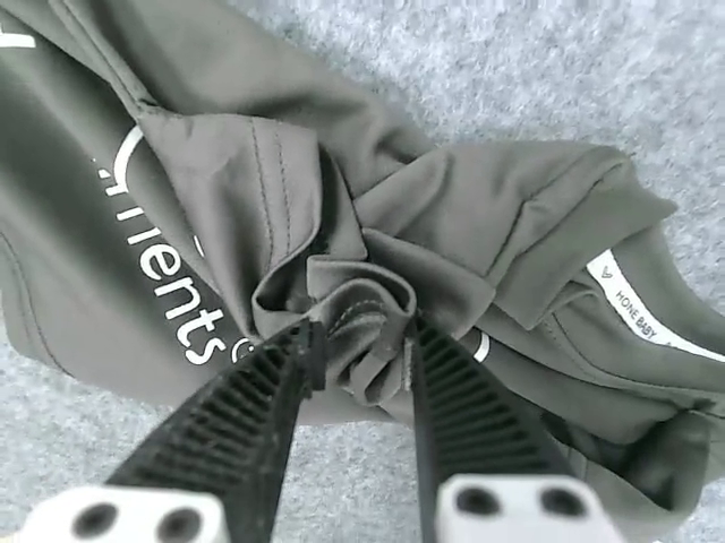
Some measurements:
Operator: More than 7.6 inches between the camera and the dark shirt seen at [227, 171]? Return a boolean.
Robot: false
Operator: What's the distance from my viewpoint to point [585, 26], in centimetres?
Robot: roughly 15.4 centimetres
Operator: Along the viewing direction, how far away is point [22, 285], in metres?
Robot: roughly 0.174 metres
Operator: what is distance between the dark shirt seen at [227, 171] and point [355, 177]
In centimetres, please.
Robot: roughly 4.0 centimetres
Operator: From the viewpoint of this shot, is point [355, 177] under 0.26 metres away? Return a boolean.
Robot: true
